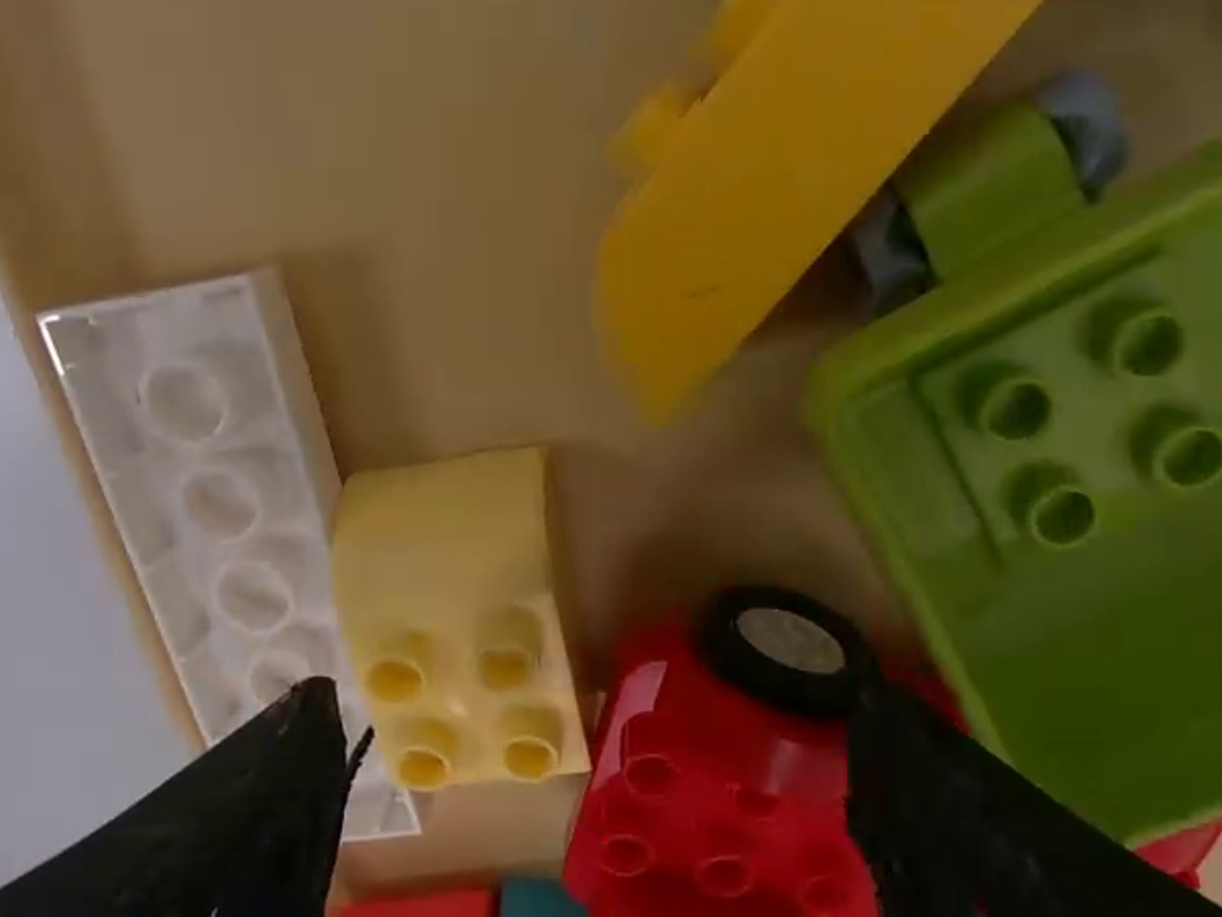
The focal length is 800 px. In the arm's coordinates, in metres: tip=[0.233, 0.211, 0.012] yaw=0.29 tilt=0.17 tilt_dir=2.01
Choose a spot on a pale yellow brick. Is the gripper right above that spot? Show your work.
Pale yellow brick: pixel (453, 573)
Where the gripper would land: (597, 568)
Error right in the image ≈ -0.021 m
Error up in the image ≈ 0.008 m
Image right, in the arm's axes = (cos(yaw), sin(yaw)) = (cos(0.29), sin(0.29)) = (0.958, 0.286)
Image up, in the arm's axes = (-sin(yaw), cos(yaw)) = (-0.286, 0.958)
Move = error right × image right + error up × image up = -0.021 × (0.958, 0.286) + 0.008 × (-0.286, 0.958) = (-0.022, 0.002) m
New position = tip + move = (0.233, 0.211) + (-0.022, 0.002) = (0.211, 0.213) m
Distance to move = √((-0.022)² + 0.002²) = 0.022 m
Lined up (within 0.02 m)? 0.022 ≥ 0.02, so no
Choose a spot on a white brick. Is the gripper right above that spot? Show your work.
White brick: pixel (214, 492)
Where the gripper would land: (597, 568)
Error right in the image ≈ -0.058 m
Error up in the image ≈ 0.017 m
Image right, in the arm's axes = (cos(yaw), sin(yaw)) = (cos(0.29), sin(0.29)) = (0.958, 0.286)
Image up, in the arm's axes = (-sin(yaw), cos(yaw)) = (-0.286, 0.958)
Move = error right × image right + error up × image up = -0.058 × (0.958, 0.286) + 0.017 × (-0.286, 0.958) = (-0.060, 0.000) m
New position = tip + move = (0.233, 0.211) + (-0.060, 0.000) = (0.173, 0.211) m
Distance to move = √((-0.060)² + 0.000²) = 0.060 m
Lined up (within 0.02 m)? 0.060 ≥ 0.02, so no
